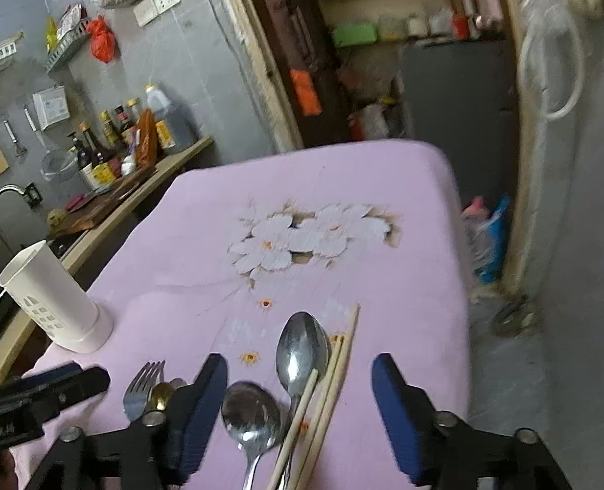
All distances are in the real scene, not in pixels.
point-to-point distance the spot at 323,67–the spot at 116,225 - 1292 mm
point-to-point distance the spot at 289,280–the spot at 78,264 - 503 mm
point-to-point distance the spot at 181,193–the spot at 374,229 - 380 mm
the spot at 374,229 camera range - 287 mm
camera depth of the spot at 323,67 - 1381 mm
